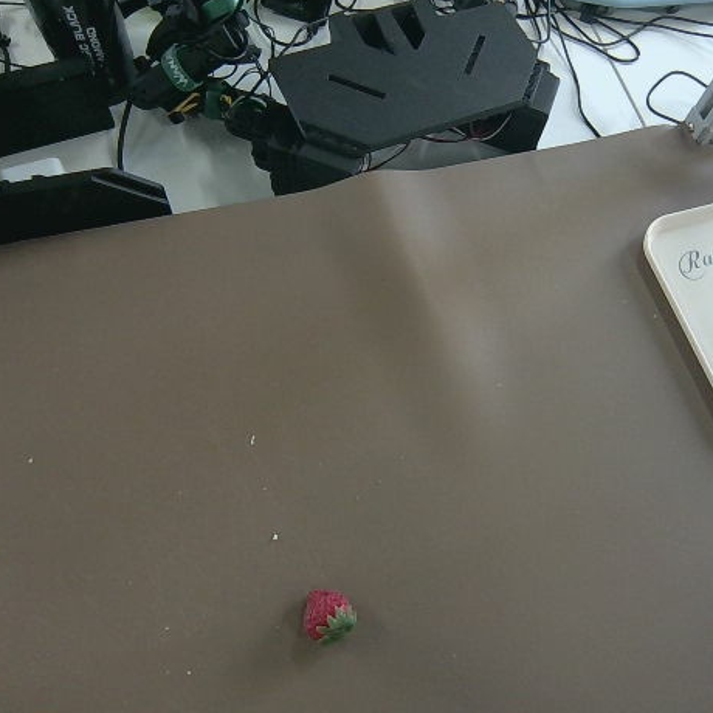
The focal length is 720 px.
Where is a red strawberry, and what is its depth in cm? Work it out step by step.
Position in the image: (329, 616)
Edge pixels: (304, 616), (355, 616)
Size in the image = 355 − 304 = 51 px
True size ≈ 3.3 cm
Distance = focal length × true size ÷ size in the image = 720 × 3.3 ÷ 51 = 46.6 cm
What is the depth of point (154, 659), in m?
0.456
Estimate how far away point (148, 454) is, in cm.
50.6
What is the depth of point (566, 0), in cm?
89.3
